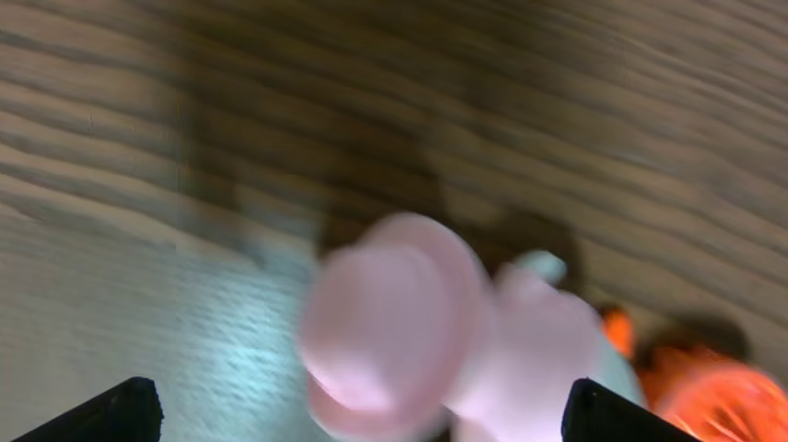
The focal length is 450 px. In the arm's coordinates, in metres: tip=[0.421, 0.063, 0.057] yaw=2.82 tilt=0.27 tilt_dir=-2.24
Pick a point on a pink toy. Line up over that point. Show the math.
Pink toy: pixel (419, 328)
Where the gripper would land: (343, 363)
Gap right in the image ≈ 0.018 m
Gap up in the image ≈ 0.011 m
Image right, in the arm's axes = (cos(yaw), sin(yaw)) = (cos(2.82), sin(2.82)) = (-0.949, 0.316)
Image up, in the arm's axes = (-sin(yaw), cos(yaw)) = (-0.316, -0.949)
Move = gap right * image right + gap up * image up = 0.018 * (-0.949, 0.316) + 0.011 * (-0.316, -0.949) = (-0.021, -0.005) m
Goal = tip + move = (0.421, 0.063) + (-0.021, -0.005) = (0.400, 0.058) m
Distance to move = sqrt((-0.021)^2 + (-0.005)^2) = 0.022 m
Lined up before the move (within 0.02 m)? 0.022 >= 0.02, so no
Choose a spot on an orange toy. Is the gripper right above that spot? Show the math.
Orange toy: pixel (720, 408)
Where the gripper would land: (343, 363)
Gap right in the image ≈ 0.136 m
Gap up in the image ≈ -0.034 m
Image right, in the arm's axes = (cos(yaw), sin(yaw)) = (cos(2.82), sin(2.82)) = (-0.949, 0.316)
Image up, in the arm's axes = (-sin(yaw), cos(yaw)) = (-0.316, -0.949)
Move = gap right * image right + gap up * image up = 0.136 * (-0.949, 0.316) + (-0.034) * (-0.316, -0.949) = (-0.118, 0.075) m
Goal = tip + move = (0.421, 0.063) + (-0.118, 0.075) = (0.303, 0.138) m
Distance to move = sqrt((-0.118)^2 + 0.075^2) = 0.140 m
Lined up (within 0.02 m)? 0.140 >= 0.02, so no
